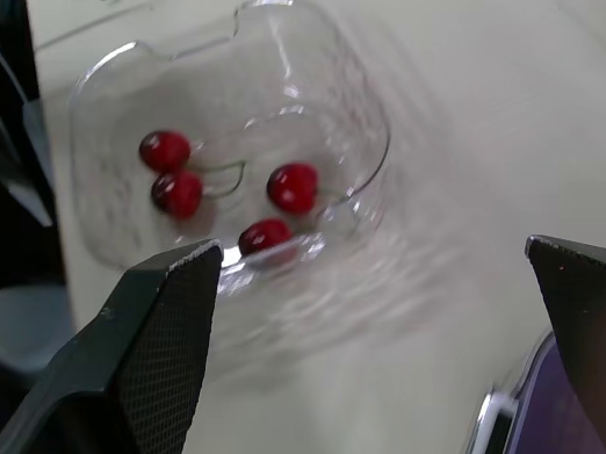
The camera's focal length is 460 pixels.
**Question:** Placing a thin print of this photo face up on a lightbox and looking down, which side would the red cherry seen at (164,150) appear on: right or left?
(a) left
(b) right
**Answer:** a

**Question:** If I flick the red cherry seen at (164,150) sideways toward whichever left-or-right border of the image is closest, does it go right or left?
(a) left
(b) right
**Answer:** a

